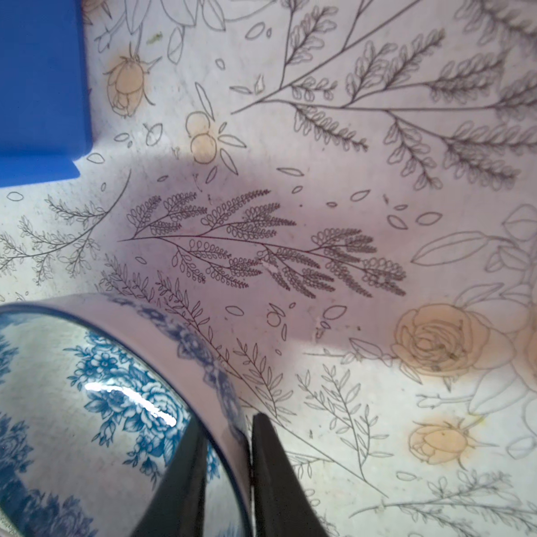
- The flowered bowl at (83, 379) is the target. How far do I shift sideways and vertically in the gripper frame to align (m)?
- Left by 0.067 meters, down by 0.022 meters.
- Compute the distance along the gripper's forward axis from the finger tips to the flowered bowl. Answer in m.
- 0.042 meters.
